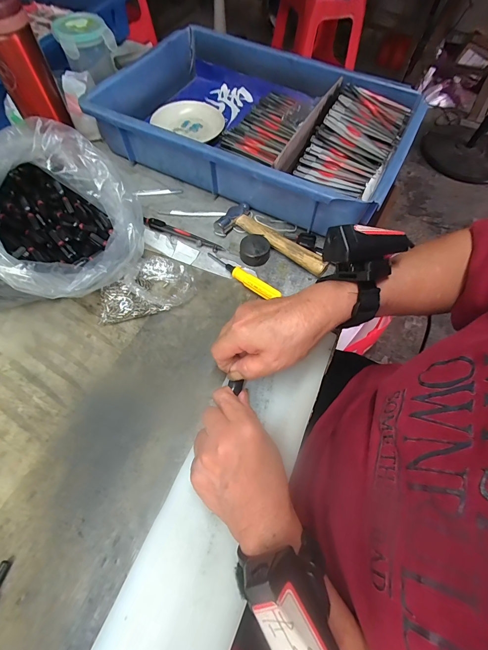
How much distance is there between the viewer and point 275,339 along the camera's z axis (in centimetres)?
25.6

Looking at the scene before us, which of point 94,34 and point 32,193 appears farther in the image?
point 94,34

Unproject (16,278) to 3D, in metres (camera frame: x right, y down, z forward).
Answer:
(-0.209, -0.043, 0.286)

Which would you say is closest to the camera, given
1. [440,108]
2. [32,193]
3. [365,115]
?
[32,193]

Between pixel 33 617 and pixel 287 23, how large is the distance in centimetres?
222.9

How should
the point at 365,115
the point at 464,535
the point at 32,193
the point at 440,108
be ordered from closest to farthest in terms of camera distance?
the point at 464,535, the point at 32,193, the point at 365,115, the point at 440,108

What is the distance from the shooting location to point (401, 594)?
17.5 cm

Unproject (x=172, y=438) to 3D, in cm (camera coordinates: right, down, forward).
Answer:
(-7.0, 11.1, 30.5)

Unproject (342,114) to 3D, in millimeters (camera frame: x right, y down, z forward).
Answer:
(146, -313, 461)

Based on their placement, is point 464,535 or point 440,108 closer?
point 464,535

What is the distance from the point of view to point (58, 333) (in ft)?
1.160

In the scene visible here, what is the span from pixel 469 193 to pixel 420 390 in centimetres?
166.8

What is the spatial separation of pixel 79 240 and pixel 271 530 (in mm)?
364

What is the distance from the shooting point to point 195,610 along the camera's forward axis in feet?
0.784

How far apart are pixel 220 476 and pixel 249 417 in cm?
5.0

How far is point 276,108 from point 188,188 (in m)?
0.216

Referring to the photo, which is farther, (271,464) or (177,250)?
(177,250)

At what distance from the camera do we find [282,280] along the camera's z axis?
39.7 centimetres

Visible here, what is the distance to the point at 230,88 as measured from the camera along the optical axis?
0.589 m

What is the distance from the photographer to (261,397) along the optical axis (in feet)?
1.044

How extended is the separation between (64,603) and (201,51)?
0.796 meters

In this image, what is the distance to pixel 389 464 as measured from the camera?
222 millimetres

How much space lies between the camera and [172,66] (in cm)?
55.1
